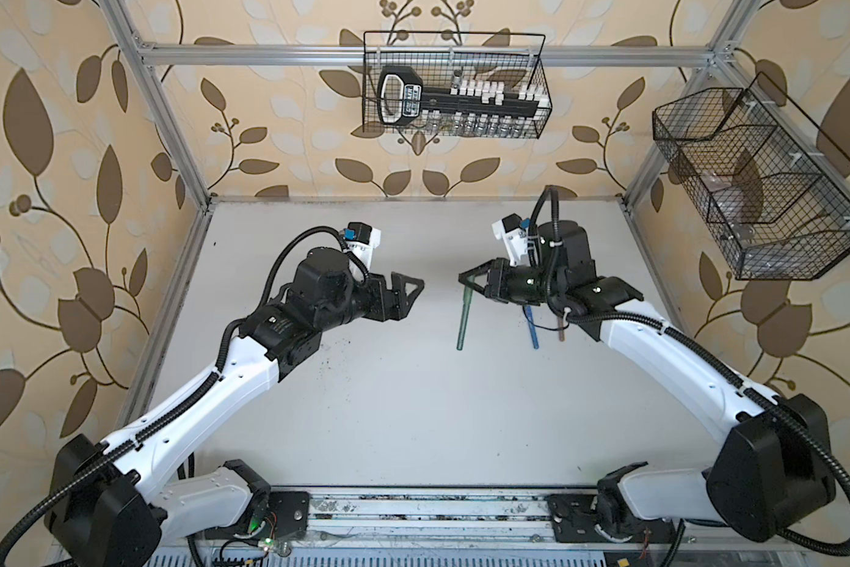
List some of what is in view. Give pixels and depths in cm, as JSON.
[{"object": "black tool in basket", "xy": [403, 98], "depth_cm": 84.7}, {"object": "aluminium frame back bar", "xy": [149, 55], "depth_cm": 93.0}]
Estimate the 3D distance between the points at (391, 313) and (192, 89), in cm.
72.6
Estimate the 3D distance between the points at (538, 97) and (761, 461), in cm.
64.0
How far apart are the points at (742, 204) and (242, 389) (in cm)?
88.0
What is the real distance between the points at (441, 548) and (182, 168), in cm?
102.1
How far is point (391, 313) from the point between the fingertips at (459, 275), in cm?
18.8
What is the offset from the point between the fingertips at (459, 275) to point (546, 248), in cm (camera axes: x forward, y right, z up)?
-16.8, 9.8, 5.0
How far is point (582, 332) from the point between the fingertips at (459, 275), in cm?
24.6
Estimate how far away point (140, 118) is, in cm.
99.7
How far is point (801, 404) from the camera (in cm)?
42.8
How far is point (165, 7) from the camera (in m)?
0.88
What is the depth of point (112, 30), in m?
0.88
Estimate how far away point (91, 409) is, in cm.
82.7
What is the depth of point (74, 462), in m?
0.41
